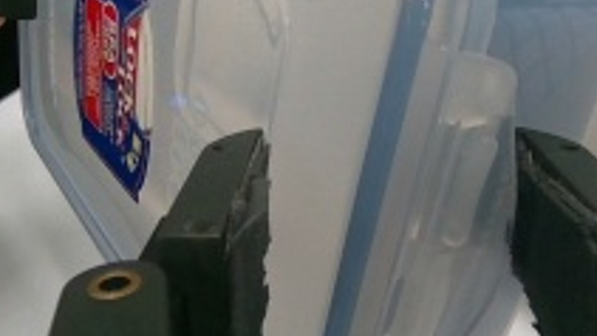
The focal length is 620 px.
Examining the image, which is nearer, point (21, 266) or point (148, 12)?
point (148, 12)

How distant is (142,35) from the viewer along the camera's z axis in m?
0.175

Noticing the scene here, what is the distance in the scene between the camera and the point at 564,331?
0.081 meters

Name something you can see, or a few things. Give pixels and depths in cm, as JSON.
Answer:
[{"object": "container", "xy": [205, 46], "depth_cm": 14.4}]

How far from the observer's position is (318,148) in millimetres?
99

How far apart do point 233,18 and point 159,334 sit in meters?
0.083

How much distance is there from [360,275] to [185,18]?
88 millimetres

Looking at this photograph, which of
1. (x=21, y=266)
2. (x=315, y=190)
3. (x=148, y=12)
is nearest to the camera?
(x=315, y=190)

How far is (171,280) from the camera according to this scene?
69 mm

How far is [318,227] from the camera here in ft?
0.324

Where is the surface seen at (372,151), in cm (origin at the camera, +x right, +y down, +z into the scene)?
(1.1, -0.3, 8.9)

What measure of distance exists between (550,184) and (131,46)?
0.132m

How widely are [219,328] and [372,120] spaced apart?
0.036m

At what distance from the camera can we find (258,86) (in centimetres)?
12.0

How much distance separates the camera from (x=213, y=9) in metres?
0.135

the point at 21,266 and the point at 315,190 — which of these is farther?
the point at 21,266

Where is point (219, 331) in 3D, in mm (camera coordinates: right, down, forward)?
(-9, 19, 72)

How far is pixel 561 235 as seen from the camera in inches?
3.19
